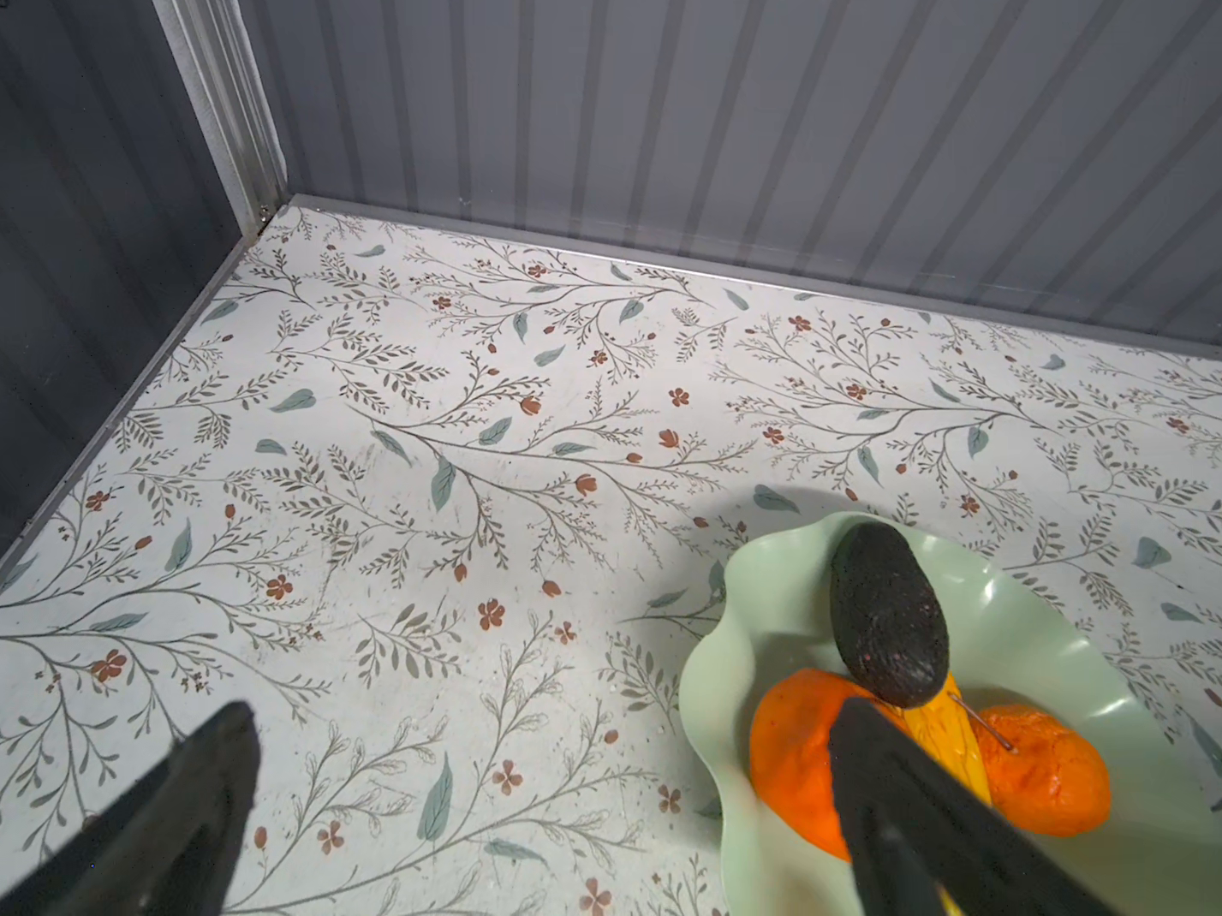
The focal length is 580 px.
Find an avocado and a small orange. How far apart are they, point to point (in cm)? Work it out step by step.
Avocado: pixel (886, 610), depth ≈ 27.2 cm
Small orange: pixel (1052, 785), depth ≈ 25.9 cm
Gap across the image ≈ 9.6 cm
Depth gap = 27.2 − 25.9 = 1.3 cm
Total distance = √(gap across the image² + depth gap²) = √(9.6² + 1.3²) = 9.7 cm
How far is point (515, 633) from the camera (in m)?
0.34
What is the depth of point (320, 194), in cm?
60.8
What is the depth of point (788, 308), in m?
0.52
